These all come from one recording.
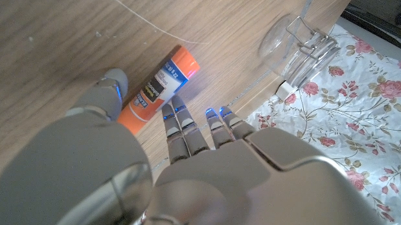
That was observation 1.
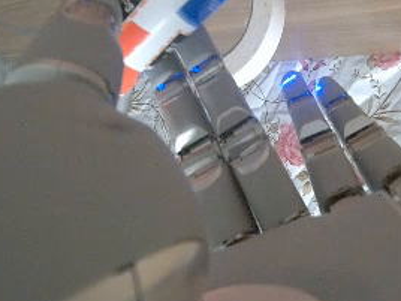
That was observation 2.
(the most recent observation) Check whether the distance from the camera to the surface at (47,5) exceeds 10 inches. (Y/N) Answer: Y
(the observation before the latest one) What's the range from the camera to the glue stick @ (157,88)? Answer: 5.6 inches
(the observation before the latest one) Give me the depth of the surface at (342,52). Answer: 20.7 inches
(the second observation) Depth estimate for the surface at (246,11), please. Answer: 15.7 inches
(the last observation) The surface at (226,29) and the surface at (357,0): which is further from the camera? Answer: The surface at (226,29)
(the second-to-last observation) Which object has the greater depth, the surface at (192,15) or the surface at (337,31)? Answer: The surface at (337,31)
